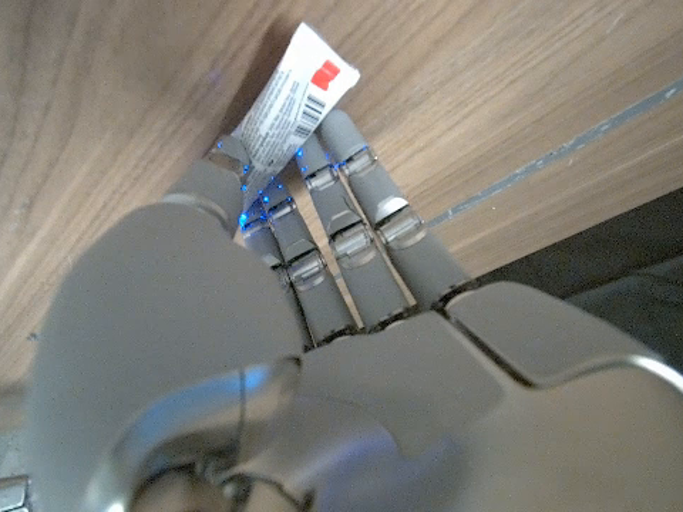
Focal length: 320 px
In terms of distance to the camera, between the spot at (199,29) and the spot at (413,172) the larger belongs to the spot at (413,172).
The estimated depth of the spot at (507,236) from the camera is 41.2 cm.
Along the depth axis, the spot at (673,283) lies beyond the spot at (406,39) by 28.4 cm.
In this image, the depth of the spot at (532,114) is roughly 22.2 cm.
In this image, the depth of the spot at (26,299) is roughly 20.0 cm.
